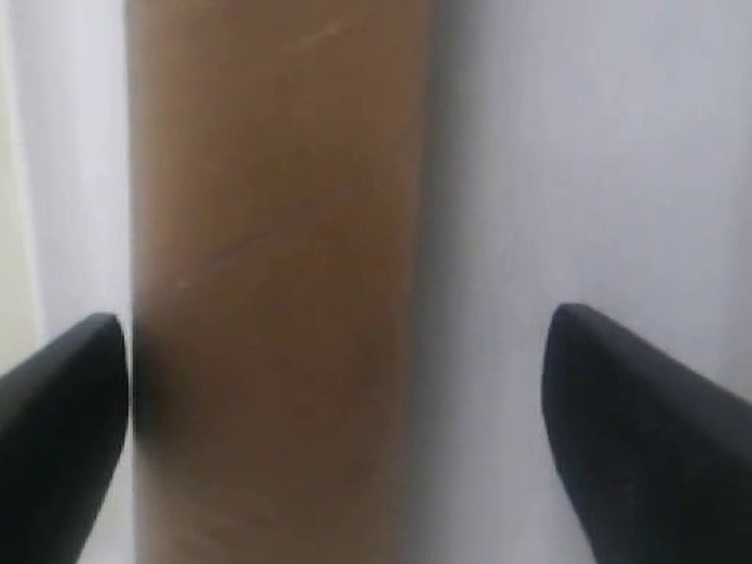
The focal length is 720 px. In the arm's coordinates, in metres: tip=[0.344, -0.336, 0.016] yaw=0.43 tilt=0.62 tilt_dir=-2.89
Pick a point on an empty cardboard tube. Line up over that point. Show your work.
Empty cardboard tube: pixel (281, 176)
Spot straight below the gripper: (346, 393)
Offset right in the picture ~ -0.003 m
Offset up in the picture ~ 0.039 m
Picture right, in the arm's axes = (cos(yaw), sin(yaw)) = (cos(0.43), sin(0.43)) = (0.909, 0.417)
Picture up, in the arm's axes = (-sin(yaw), cos(yaw)) = (-0.417, 0.909)
Move = offset right * picture right + offset up * picture up = -0.003 * (0.909, 0.417) + 0.039 * (-0.417, 0.909) = (-0.019, 0.034) m
Goal = tip + move = (0.344, -0.336) + (-0.019, 0.034) = (0.325, -0.302) m
Distance to move = sqrt((-0.019)**2 + 0.034**2) = 0.039 m
Lined up before moving (within 0.02 m)? 0.039 >= 0.02, so no
